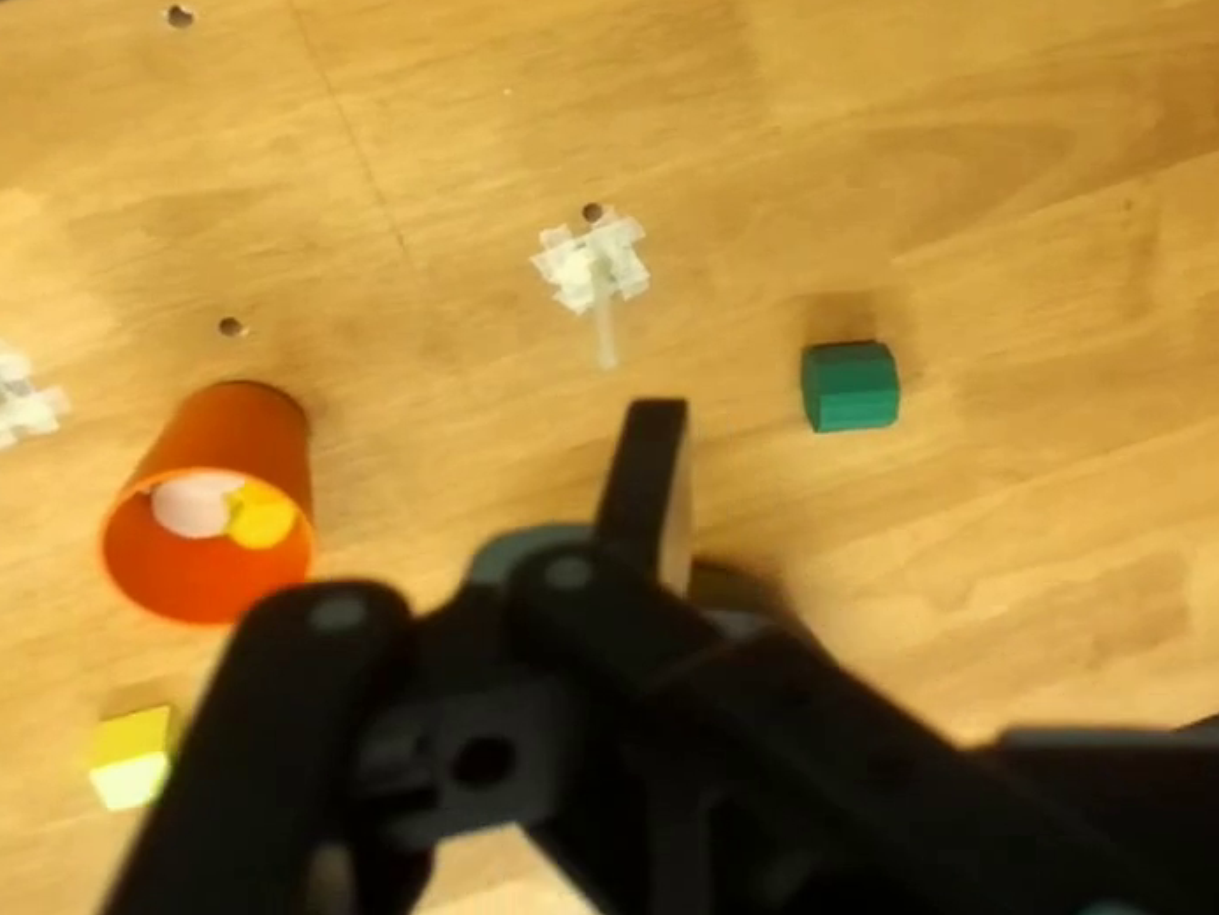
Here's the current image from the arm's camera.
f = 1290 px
> Assuming grippers parked at each side edge of the image and the closer one picks things up, will the left gripper pick up the green block at (848,377)?
No.
> When passing the green block at (848,377) over to the orange cup, does the object travel leftward in the photo?
Yes.
> If arms enter from the left and right edges of the photo and the nearer arm always does the grasp, should the left arm take the orange cup?
Yes.
